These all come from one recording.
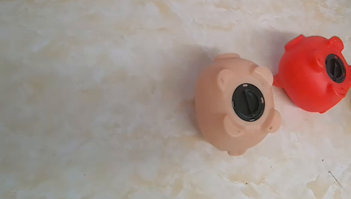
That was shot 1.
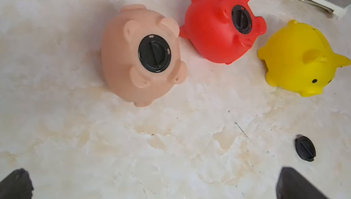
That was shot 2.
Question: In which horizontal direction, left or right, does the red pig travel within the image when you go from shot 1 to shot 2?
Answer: Left

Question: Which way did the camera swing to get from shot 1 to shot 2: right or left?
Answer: Right

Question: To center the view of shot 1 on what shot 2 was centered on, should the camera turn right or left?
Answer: Right

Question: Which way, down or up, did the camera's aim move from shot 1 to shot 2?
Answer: Down

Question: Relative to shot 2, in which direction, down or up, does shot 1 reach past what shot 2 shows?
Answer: Up

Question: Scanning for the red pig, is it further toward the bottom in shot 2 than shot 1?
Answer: No

